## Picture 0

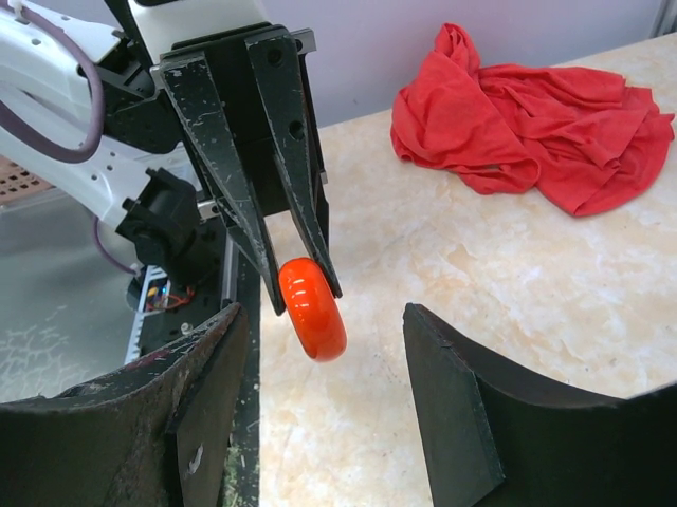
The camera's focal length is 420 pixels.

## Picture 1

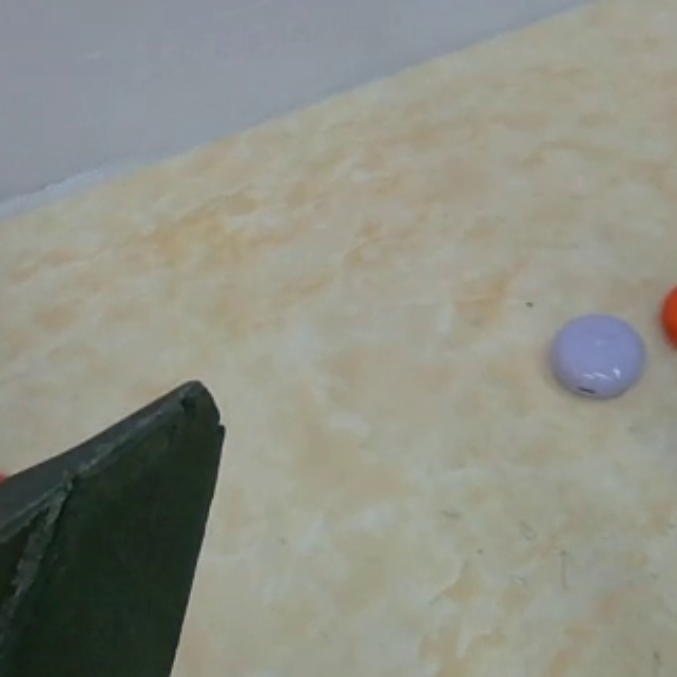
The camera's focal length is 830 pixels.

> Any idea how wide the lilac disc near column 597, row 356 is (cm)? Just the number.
4.9
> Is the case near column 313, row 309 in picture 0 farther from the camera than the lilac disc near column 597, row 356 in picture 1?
no
